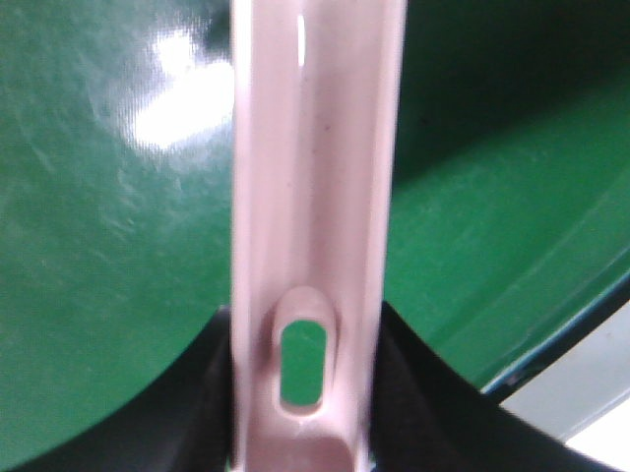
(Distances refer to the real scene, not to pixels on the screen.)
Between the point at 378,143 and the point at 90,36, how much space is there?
110 millimetres

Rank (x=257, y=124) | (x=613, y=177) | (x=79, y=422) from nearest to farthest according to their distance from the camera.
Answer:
(x=257, y=124) < (x=613, y=177) < (x=79, y=422)

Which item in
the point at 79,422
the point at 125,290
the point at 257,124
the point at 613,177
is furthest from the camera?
the point at 79,422

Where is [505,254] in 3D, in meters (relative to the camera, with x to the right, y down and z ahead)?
(0.081, 0.016, 0.196)

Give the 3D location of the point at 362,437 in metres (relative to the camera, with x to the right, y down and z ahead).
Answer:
(0.012, 0.045, 0.099)

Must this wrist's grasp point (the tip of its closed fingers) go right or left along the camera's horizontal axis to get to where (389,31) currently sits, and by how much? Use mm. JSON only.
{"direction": "right", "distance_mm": 18}

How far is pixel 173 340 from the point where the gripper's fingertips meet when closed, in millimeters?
130

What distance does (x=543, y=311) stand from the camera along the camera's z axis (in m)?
0.210

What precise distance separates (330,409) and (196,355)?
29 millimetres

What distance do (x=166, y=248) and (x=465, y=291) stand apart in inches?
4.99

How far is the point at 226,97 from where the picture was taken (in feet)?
0.550

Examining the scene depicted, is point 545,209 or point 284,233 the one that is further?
point 545,209

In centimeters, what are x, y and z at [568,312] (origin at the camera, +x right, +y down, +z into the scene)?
(11.3, 4.2, 20.9)

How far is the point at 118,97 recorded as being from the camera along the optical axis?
169 mm

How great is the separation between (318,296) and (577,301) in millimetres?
146

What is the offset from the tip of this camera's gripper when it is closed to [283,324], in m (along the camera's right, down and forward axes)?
(-0.005, -0.006, -0.014)

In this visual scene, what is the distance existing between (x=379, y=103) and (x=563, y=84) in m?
0.091

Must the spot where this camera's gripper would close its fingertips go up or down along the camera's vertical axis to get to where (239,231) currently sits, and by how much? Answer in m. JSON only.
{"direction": "up", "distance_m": 0.027}

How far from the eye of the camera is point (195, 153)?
17.9cm

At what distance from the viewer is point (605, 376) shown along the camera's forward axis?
188 mm

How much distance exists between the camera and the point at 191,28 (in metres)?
0.156

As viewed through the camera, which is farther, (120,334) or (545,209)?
(120,334)

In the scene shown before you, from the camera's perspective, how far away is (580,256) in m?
0.194

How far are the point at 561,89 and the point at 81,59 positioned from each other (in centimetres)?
15.9

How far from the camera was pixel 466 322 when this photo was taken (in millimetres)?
216

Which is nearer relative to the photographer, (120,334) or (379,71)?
(379,71)

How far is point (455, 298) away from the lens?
8.24 inches
